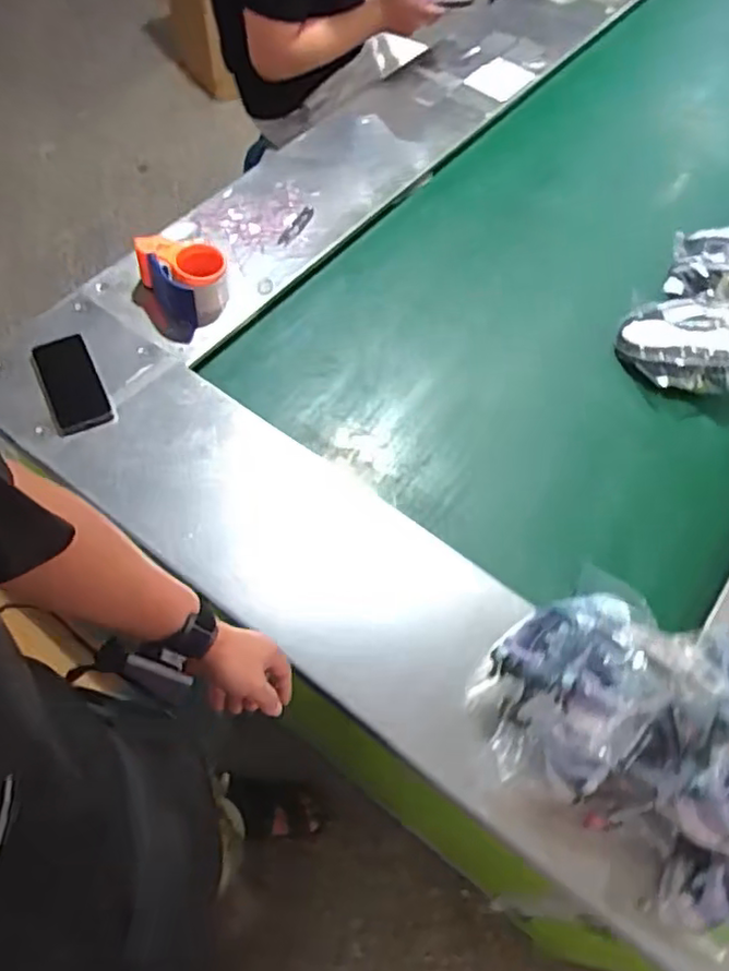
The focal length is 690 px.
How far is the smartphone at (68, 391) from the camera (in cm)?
101.1
